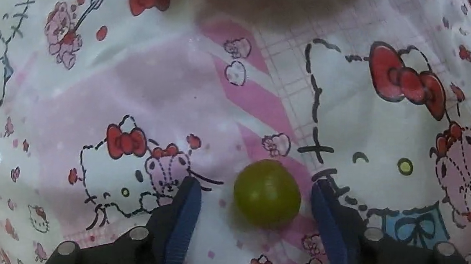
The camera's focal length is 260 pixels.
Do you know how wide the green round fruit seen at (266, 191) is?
I'd estimate 28 mm.
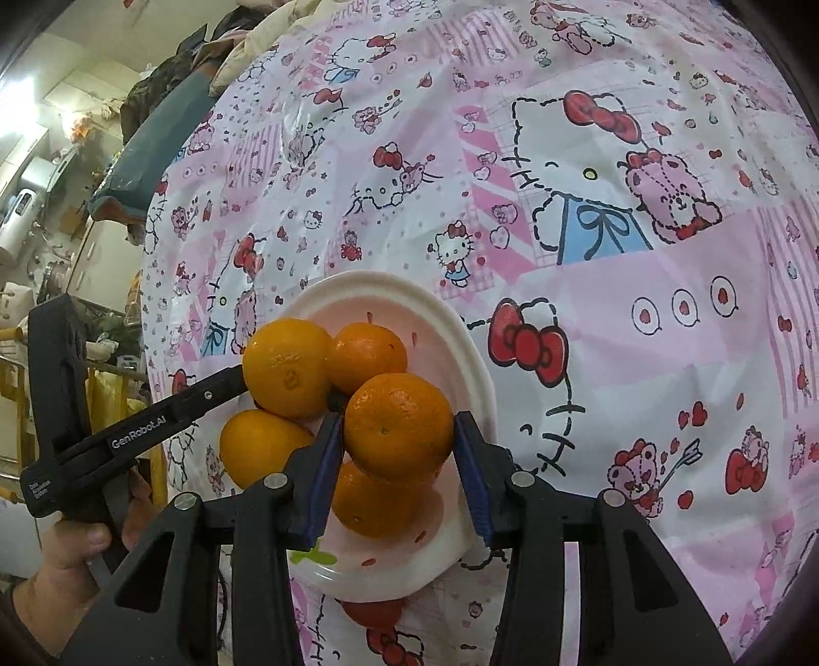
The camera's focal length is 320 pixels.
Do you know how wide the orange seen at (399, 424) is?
I'd estimate 38 mm.
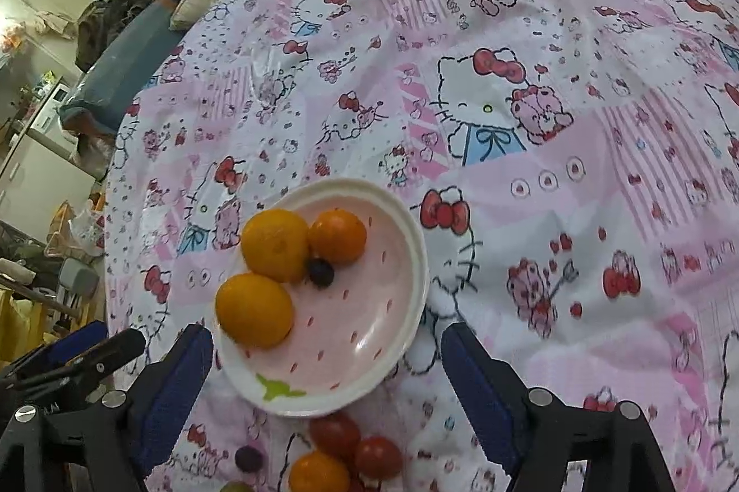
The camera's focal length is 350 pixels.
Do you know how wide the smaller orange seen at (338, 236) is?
I'd estimate 45 mm.
